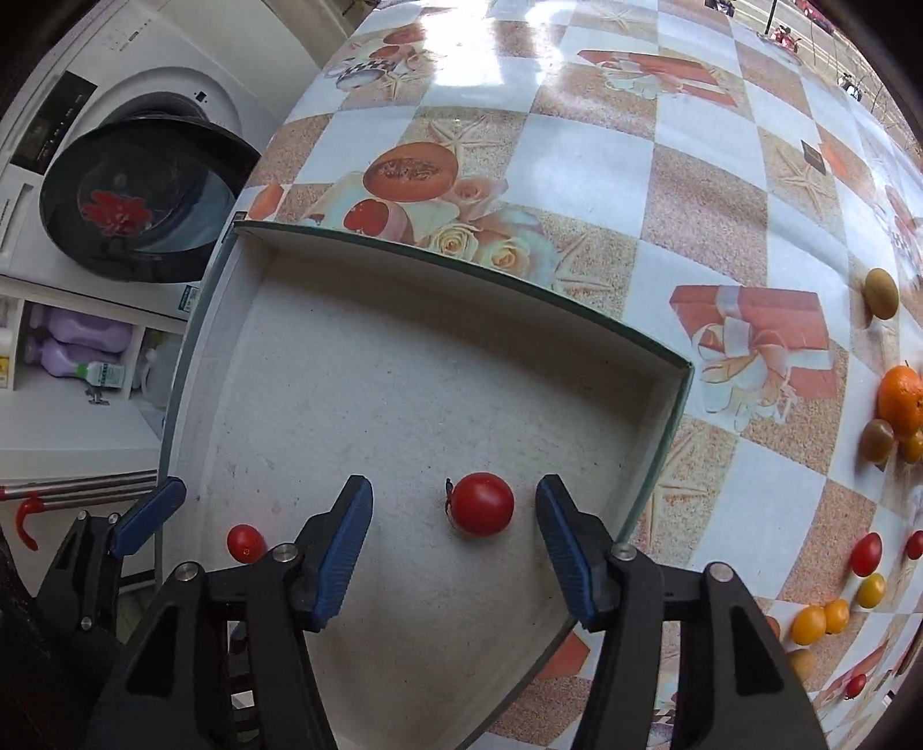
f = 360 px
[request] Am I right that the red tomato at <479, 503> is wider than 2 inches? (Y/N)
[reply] N
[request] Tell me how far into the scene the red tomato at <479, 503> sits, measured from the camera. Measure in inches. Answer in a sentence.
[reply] The red tomato at <479, 503> sits 4.7 inches from the camera.
